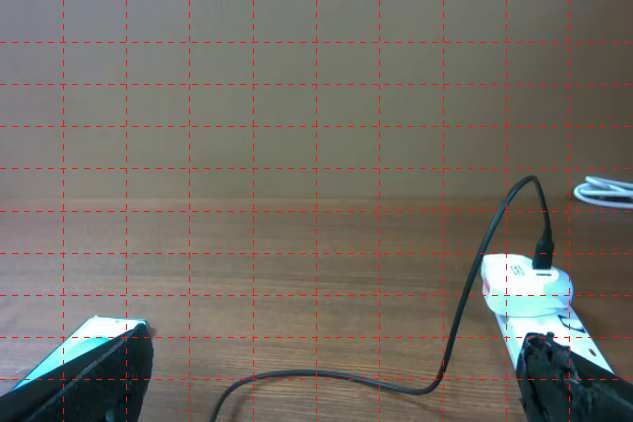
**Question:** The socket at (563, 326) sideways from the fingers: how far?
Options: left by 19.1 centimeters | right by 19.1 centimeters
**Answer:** right by 19.1 centimeters

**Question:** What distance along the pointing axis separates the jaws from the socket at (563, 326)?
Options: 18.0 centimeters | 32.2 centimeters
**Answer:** 18.0 centimeters

